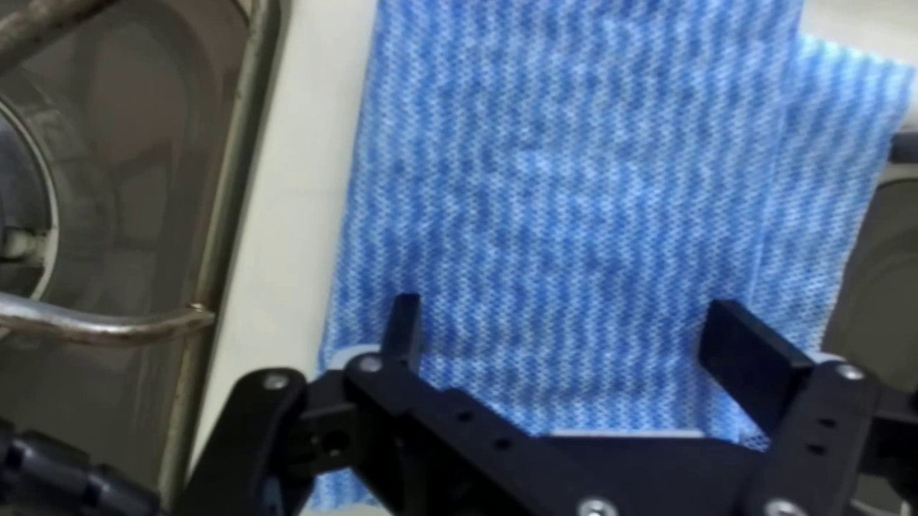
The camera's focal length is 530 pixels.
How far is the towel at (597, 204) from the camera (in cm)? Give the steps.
Physical span ≈ 14.7 cm
Endpoints: (353, 163), (851, 247)
Apparent span = √((851 - 353)² + (247 - 163)²) = 505 px
Depth = focal length × physical span / apparent span = 530 × 14.7 / 505 = 15.4 cm
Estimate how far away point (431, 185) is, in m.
0.148
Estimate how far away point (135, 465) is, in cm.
18.1
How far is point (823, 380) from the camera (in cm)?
11.0
